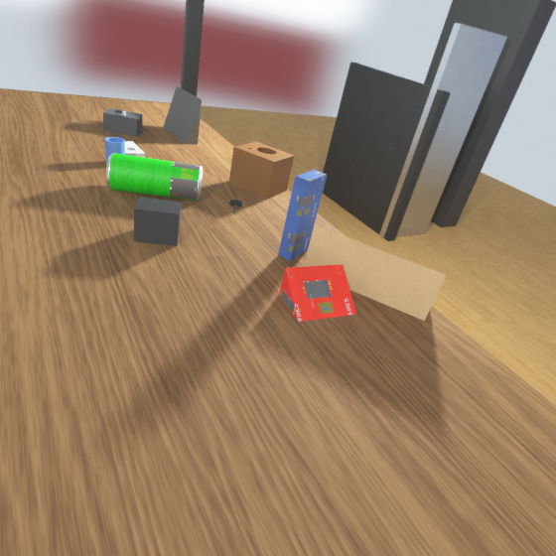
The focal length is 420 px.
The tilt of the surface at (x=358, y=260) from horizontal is 90°.
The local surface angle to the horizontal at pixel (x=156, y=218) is 90°.
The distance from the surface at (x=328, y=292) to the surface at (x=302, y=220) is 10.5cm.
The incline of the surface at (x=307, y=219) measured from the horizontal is 90°.
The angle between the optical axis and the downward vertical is 58°.
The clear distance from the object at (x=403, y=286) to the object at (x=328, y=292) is 1.1cm.
